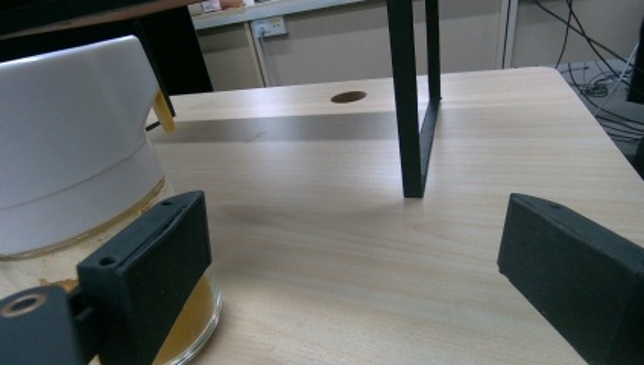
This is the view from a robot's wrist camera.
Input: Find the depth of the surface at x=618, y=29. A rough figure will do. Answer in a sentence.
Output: In this image, the depth of the surface at x=618, y=29 is roughly 1.2 m.
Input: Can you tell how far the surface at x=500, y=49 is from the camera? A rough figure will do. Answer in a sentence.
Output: The camera sees the surface at x=500, y=49 at a depth of 1.3 m.
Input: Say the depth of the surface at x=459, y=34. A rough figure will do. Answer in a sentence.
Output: The photo places the surface at x=459, y=34 at a depth of 1.3 m.
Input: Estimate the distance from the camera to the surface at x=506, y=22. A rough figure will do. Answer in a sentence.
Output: The surface at x=506, y=22 is at a depth of 1.2 m.
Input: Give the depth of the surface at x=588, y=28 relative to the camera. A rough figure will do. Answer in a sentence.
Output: From the lens, the surface at x=588, y=28 is about 1.2 m away.
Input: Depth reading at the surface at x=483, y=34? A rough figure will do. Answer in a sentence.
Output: The distance between the lens and the surface at x=483, y=34 is 1.3 m.
